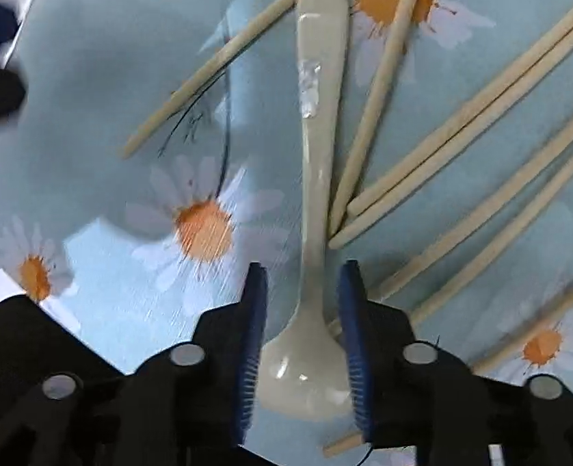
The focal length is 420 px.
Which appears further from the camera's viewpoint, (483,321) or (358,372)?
(483,321)

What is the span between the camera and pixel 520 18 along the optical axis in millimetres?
107

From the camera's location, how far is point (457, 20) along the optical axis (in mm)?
112

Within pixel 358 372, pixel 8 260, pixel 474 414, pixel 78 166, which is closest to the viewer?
pixel 474 414

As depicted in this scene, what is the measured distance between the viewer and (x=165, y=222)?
0.496ft

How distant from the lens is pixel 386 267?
5.35 inches

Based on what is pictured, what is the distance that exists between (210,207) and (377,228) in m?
0.06

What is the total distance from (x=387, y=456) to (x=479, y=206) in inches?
4.19

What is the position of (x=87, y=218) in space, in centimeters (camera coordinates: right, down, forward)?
(-8.2, -0.4, 16.0)

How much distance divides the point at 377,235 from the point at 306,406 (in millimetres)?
67

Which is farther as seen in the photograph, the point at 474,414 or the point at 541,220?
the point at 541,220

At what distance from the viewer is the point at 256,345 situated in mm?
98

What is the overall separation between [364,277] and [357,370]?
54 millimetres

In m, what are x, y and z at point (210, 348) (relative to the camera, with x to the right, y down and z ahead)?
(-0.016, 0.025, 0.088)

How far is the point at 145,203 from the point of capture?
5.97 inches

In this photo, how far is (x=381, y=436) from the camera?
0.07 metres

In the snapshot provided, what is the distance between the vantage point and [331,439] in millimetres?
156

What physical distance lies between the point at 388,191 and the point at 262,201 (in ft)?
0.14

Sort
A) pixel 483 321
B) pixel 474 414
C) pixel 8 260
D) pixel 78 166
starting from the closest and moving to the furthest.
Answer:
1. pixel 474 414
2. pixel 483 321
3. pixel 78 166
4. pixel 8 260

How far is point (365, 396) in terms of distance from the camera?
3.05 inches

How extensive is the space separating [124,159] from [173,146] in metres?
0.02

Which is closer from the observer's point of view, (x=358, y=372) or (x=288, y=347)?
(x=358, y=372)

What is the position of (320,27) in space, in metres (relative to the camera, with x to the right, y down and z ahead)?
(0.011, -0.064, 0.120)
